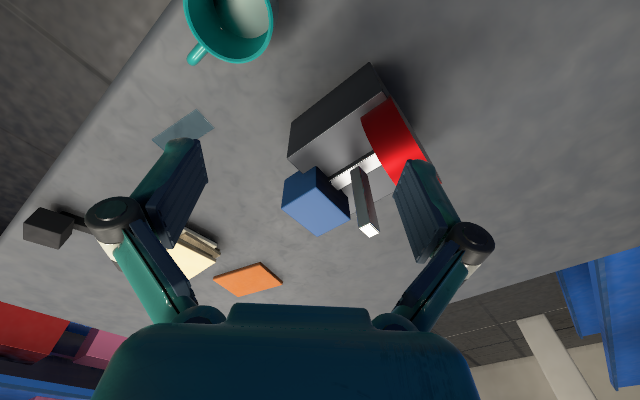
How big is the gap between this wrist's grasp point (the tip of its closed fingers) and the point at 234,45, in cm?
22.4

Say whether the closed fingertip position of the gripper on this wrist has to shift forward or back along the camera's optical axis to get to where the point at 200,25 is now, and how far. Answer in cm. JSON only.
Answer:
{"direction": "forward", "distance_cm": 11.7}

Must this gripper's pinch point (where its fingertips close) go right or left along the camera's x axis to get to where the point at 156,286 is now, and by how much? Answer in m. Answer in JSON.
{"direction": "left", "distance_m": 0.037}

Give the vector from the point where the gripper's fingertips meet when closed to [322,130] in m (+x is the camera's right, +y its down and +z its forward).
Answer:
(0.010, -0.061, 0.165)

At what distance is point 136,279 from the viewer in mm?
79

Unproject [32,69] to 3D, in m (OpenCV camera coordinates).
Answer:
(-1.145, -0.520, 1.081)

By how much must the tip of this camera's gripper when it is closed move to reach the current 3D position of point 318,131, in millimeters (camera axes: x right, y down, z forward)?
(6, -62, 170)

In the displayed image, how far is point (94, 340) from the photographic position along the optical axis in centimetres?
171.2

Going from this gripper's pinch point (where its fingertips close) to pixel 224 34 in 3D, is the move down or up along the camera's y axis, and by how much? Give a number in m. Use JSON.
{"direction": "up", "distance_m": 0.160}

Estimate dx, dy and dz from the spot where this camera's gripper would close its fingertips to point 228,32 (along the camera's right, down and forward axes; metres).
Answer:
(-0.093, -0.168, 0.162)

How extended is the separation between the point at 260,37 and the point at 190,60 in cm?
8.1

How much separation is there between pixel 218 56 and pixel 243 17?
7.4 centimetres

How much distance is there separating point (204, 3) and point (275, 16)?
2.84 inches

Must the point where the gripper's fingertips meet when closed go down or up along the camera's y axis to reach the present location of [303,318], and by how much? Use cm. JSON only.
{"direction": "down", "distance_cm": 4.2}

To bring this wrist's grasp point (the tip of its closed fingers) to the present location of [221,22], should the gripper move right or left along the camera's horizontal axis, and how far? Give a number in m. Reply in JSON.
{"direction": "left", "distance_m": 0.100}

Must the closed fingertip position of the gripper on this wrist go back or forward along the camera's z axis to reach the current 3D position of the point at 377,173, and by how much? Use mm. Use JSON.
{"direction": "forward", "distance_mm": 202}

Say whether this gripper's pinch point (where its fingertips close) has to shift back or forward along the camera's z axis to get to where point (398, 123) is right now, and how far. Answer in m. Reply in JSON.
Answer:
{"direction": "forward", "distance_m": 0.113}

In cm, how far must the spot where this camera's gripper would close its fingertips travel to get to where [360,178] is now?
17.2

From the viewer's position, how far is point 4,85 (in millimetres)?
1122

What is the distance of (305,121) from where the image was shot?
1.148 ft
